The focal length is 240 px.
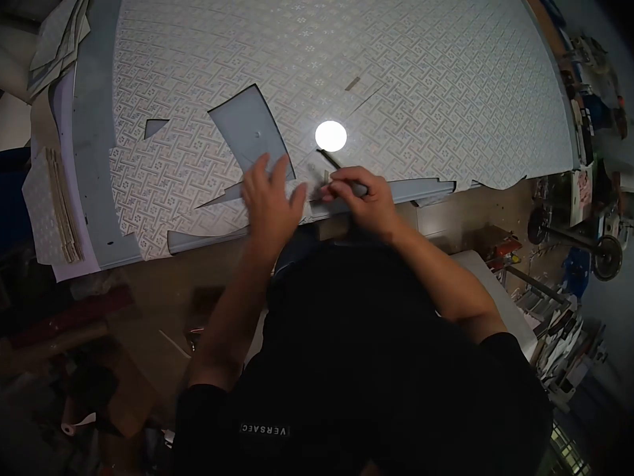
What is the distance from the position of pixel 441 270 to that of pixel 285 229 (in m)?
0.27

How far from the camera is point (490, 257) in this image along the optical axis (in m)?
1.30

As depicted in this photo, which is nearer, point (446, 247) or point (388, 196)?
point (388, 196)

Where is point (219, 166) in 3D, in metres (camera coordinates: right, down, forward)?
(-0.192, -0.141, 0.441)

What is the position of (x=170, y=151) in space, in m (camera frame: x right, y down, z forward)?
(-0.305, -0.182, 0.420)

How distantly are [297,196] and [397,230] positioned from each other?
0.19 meters

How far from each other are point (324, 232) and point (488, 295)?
1038 millimetres

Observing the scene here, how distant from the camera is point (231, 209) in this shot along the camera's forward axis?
466 mm

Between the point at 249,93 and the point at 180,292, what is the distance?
1.47m

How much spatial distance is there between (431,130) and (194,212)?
54.4 cm

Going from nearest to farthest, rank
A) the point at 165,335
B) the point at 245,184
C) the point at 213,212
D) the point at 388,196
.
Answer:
the point at 388,196
the point at 245,184
the point at 213,212
the point at 165,335

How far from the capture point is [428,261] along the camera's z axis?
14.35 inches

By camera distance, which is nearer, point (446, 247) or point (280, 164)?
point (280, 164)

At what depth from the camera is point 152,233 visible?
457mm

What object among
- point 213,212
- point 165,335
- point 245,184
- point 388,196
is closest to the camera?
point 388,196

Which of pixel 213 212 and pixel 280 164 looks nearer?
pixel 280 164

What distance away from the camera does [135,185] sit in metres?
0.42

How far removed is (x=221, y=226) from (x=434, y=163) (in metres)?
0.48

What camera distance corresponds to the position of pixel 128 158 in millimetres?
407

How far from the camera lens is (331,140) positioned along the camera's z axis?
1642 millimetres

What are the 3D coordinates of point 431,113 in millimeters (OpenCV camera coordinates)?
(262, -278, 454)

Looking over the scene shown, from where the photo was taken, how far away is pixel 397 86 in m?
0.43

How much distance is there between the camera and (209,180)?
446 millimetres
